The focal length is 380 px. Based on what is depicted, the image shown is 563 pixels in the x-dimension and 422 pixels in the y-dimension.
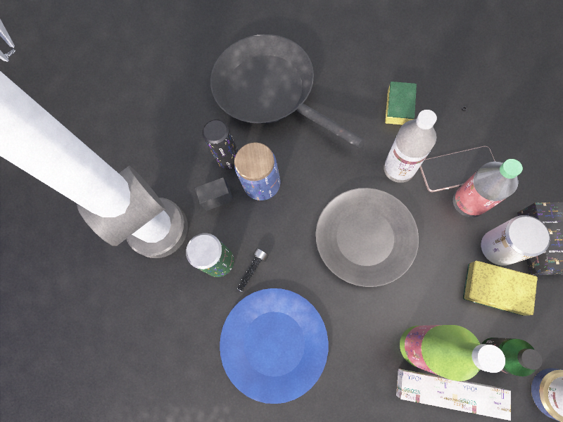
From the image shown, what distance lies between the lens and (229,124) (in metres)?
0.895

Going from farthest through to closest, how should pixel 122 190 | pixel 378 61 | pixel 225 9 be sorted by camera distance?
pixel 225 9 > pixel 378 61 > pixel 122 190

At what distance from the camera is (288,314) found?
2.470ft

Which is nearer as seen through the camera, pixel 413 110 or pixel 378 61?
pixel 413 110

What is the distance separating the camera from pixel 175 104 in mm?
923

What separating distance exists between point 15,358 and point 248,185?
59.4cm

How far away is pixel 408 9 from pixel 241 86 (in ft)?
1.529

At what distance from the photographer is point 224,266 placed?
0.738m

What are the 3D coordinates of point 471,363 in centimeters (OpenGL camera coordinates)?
(23.1, -18.6, -46.2)

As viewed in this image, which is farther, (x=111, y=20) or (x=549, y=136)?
(x=111, y=20)

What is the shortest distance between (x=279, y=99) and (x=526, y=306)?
2.182ft

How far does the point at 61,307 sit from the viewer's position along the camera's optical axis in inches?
31.40

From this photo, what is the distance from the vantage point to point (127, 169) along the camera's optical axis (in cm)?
64.3

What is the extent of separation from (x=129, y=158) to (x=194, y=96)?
0.215 metres

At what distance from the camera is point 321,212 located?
79.0 centimetres

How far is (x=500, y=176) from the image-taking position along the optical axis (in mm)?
645

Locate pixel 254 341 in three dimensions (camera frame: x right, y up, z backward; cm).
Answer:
(-5.3, -25.6, -74.4)
